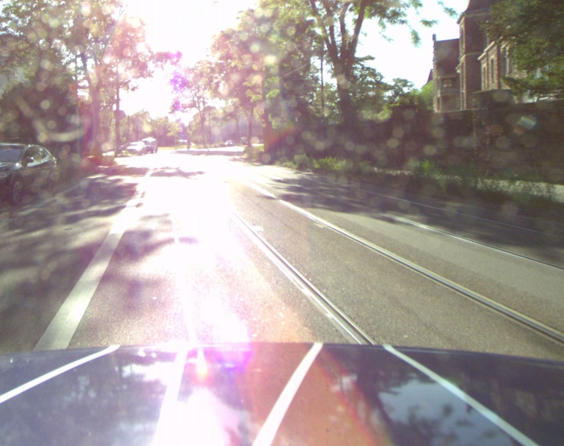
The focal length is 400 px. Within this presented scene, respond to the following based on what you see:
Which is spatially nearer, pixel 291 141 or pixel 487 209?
pixel 487 209

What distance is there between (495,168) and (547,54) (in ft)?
26.9

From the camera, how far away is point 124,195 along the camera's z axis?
38.0 feet

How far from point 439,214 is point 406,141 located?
9.63 meters

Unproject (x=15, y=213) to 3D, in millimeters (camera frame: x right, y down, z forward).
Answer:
(-6665, -93, 8793)

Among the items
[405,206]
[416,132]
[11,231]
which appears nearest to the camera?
[11,231]

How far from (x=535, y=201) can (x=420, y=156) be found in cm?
881

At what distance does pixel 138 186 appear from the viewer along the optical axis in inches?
545

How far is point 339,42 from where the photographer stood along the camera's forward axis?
1470 centimetres

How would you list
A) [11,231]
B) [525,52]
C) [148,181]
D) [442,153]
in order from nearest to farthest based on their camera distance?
1. [11,231]
2. [148,181]
3. [442,153]
4. [525,52]

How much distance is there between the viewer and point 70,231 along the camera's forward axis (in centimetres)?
703

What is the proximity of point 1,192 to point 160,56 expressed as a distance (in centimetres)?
2913

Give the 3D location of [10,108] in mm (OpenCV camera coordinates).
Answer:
(-18194, -7309, 22343)

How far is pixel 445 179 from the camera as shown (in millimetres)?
10855

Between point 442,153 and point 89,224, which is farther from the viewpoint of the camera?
point 442,153

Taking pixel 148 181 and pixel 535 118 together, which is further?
pixel 148 181

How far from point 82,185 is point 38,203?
4118mm

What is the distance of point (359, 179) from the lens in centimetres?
1534

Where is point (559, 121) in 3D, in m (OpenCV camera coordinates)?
(7.05, -2.83, 12.26)

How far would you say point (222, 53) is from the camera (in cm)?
2742

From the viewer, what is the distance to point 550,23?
14.7 meters

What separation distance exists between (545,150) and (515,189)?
403 cm

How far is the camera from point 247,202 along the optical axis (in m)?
10.7
